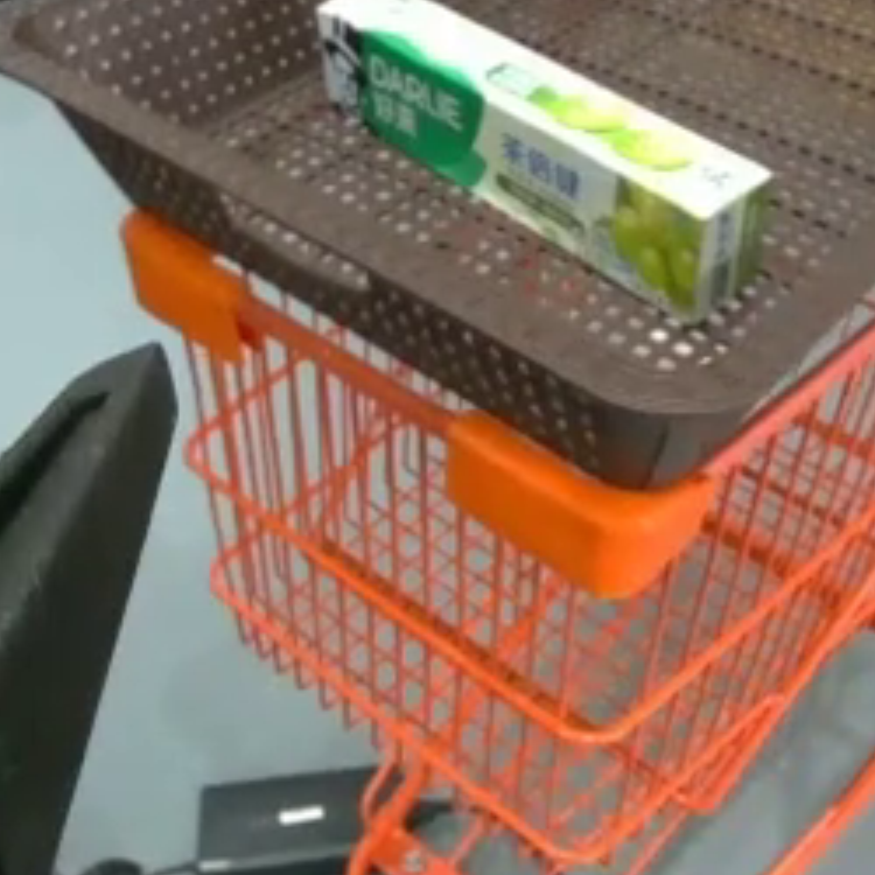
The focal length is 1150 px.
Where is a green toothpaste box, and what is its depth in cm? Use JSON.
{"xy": [610, 180], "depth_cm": 42.1}
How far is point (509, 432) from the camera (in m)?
0.38
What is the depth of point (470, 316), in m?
0.32
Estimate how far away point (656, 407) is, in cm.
29.7
